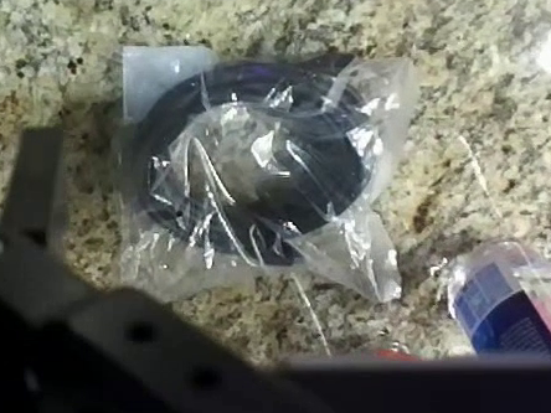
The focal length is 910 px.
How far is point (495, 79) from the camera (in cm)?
51.2
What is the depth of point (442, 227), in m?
0.565
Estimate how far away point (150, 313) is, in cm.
9.6
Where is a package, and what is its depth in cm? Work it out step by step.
Pixel: (261, 139)
Edges: (120, 170), (385, 183)
Span in the image = √((385 - 120)² + (183 - 170)²) = 265 px
Actual span ≈ 14.5 cm
Distance = focal length · actual span / span in the image = 910 · 14.5 / 265 = 49.8 cm
